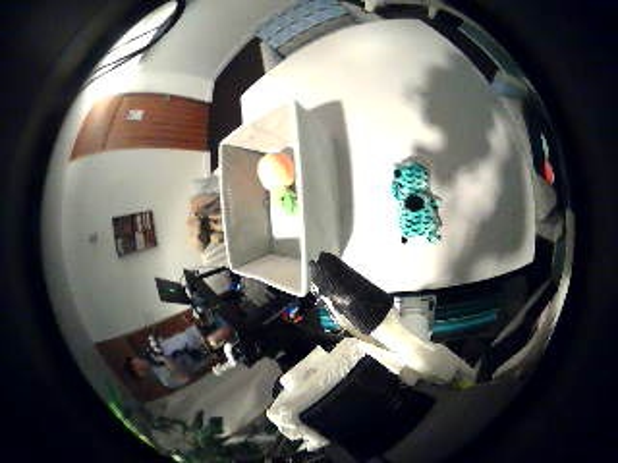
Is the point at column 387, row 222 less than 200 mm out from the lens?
No
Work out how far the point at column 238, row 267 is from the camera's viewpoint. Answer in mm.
Roughly 355 mm
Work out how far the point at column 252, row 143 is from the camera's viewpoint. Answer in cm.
Roughly 33.7 cm
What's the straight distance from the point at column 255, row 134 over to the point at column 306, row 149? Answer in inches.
Roughly 6.7 in
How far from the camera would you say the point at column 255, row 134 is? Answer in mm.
Roughly 288 mm
